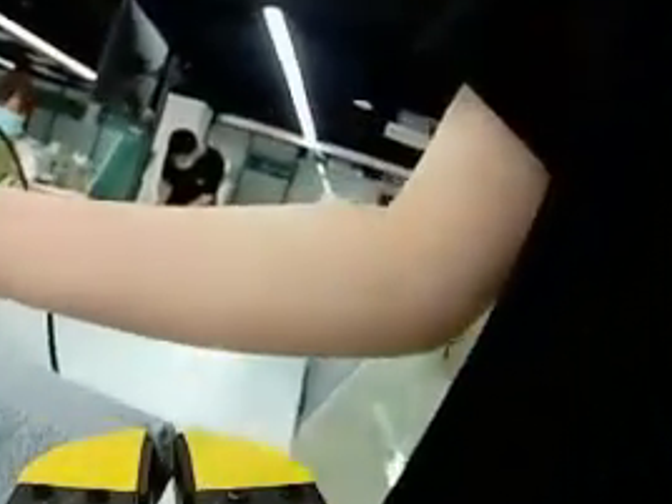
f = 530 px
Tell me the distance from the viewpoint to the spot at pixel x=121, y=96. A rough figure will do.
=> 166 cm
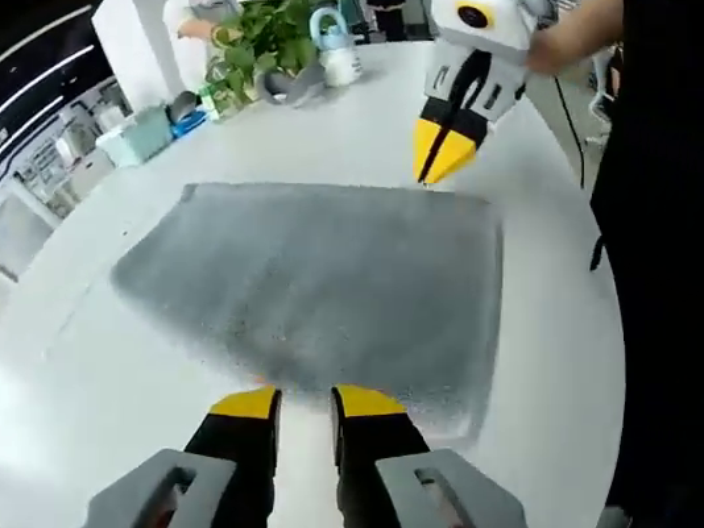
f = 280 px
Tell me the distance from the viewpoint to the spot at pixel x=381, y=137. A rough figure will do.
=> 34 cm
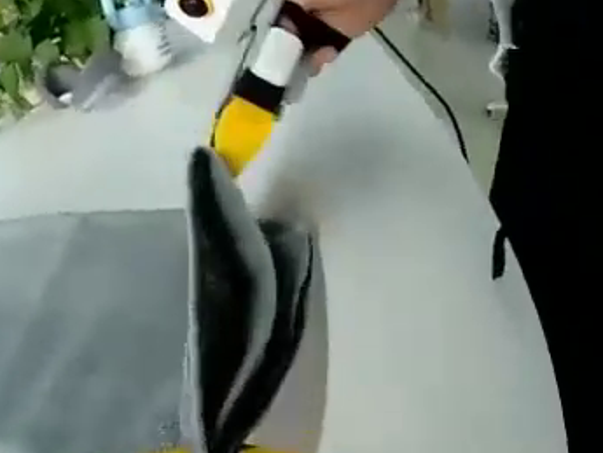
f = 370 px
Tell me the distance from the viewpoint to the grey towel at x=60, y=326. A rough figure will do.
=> 17 cm
